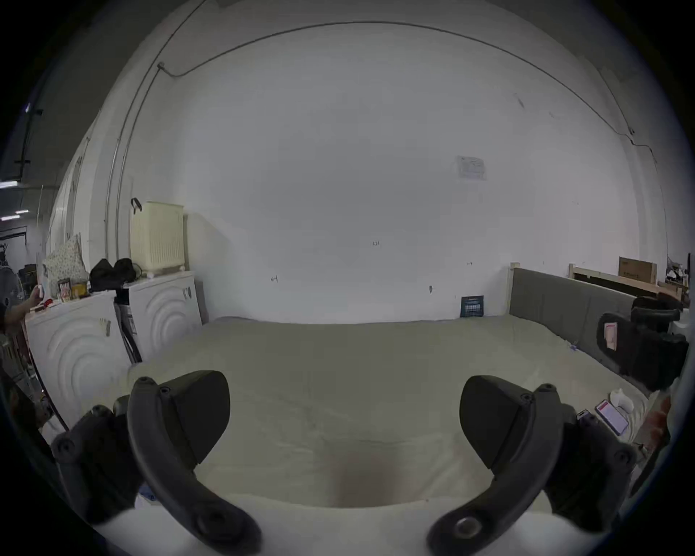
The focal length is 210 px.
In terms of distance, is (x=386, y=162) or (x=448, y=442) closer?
(x=448, y=442)

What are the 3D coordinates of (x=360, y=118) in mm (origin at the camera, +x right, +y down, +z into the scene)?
(82, -1028, 1051)

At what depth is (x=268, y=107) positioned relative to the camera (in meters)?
1.064

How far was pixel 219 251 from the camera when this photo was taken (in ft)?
4.122

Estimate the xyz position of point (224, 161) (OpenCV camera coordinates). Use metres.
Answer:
(-0.893, -0.844, 1.151)

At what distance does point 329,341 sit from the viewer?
942mm

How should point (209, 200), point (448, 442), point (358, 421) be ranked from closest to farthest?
1. point (448, 442)
2. point (358, 421)
3. point (209, 200)

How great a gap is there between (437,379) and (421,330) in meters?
0.432

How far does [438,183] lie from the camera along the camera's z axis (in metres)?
1.093

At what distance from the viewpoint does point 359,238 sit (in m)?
1.179

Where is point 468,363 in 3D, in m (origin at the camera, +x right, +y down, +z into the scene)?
(0.458, 0.323, 0.651)

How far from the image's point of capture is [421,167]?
1.085 meters

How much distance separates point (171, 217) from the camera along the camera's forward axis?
103.8 cm

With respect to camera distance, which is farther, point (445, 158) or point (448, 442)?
point (445, 158)

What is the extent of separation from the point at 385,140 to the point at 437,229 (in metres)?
0.635

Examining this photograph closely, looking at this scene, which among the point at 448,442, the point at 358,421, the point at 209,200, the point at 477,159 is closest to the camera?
the point at 448,442

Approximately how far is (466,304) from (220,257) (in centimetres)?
170.1

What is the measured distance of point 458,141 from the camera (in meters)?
1.029

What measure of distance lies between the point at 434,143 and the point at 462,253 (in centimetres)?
73.2

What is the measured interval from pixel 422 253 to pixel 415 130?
2.657 feet

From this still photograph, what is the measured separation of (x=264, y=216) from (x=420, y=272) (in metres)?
1.035

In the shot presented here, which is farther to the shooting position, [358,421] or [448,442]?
[358,421]

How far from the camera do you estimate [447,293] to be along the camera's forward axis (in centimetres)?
119.3
